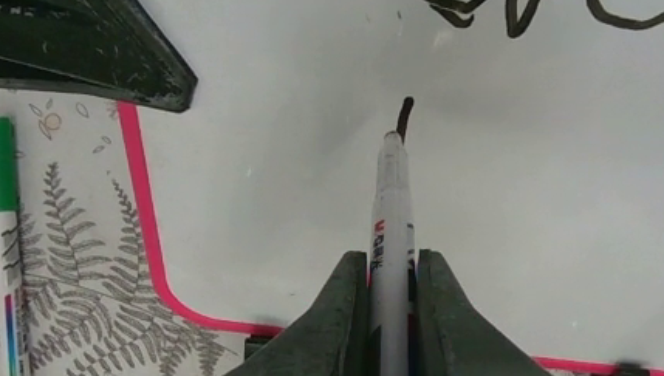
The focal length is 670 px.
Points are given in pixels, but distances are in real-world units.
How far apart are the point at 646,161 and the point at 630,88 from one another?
28 mm

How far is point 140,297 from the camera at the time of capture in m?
0.308

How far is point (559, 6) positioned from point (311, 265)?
129mm

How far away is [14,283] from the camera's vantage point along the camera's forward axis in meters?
0.303

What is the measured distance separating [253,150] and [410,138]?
52 mm

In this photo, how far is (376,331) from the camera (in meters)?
0.115

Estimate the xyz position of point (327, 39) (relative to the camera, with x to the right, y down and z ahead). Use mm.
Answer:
(-1, -43, 195)

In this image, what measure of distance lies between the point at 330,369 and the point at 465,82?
0.130m

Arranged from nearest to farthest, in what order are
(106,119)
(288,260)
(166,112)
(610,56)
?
1. (610,56)
2. (166,112)
3. (288,260)
4. (106,119)

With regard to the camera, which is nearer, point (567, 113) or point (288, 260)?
point (567, 113)

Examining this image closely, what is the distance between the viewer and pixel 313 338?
9.6 centimetres

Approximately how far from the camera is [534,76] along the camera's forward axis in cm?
19.2

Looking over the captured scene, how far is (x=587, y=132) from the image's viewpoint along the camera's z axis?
7.90 inches

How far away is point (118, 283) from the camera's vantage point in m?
0.309

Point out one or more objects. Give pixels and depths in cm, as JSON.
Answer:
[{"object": "white marker", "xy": [390, 200], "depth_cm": 15.8}]

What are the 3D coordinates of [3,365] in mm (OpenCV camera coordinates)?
(-139, 76, 299)

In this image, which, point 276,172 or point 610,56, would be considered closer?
point 610,56

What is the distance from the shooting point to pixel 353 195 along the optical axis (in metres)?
0.230
